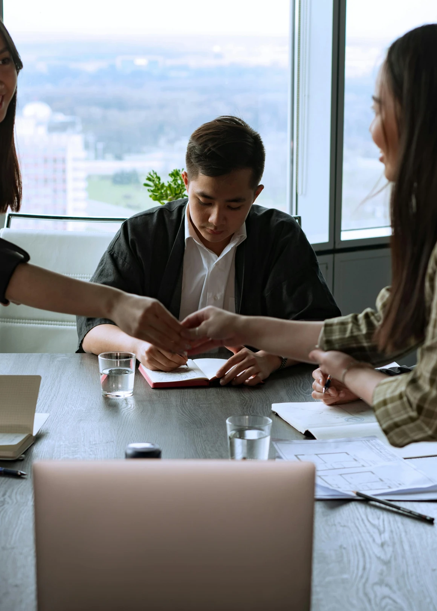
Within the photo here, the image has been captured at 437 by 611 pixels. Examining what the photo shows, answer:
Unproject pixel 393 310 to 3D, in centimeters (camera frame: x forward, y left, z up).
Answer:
(118, -26, -1)

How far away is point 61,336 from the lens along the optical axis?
2.74 metres

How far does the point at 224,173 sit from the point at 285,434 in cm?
91

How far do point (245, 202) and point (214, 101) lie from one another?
6.46 feet

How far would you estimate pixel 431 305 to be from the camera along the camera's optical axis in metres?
1.09

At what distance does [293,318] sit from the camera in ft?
7.60

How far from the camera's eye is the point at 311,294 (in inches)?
92.9

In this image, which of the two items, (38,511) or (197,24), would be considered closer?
(38,511)

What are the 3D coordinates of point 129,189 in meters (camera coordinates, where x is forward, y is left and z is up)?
(3.99, 0.46, 0.60)

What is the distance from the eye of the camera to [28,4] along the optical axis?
3.54 meters

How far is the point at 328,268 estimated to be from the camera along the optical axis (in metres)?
4.31

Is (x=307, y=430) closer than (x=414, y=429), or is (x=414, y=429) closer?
(x=414, y=429)

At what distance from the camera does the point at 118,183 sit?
397 centimetres

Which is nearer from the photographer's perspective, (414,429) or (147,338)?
(414,429)

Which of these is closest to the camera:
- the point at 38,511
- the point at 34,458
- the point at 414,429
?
the point at 38,511

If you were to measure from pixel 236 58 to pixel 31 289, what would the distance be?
112 inches

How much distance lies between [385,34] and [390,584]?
12.8 feet

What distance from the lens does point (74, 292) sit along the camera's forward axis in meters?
1.61

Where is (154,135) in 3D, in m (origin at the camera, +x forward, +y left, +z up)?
(4.00, 0.33, 0.87)

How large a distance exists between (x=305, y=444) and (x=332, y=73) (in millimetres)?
3080

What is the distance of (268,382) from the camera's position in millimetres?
1941

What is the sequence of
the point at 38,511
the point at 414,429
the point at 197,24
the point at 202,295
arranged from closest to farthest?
1. the point at 38,511
2. the point at 414,429
3. the point at 202,295
4. the point at 197,24

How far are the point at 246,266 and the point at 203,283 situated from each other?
0.14 meters
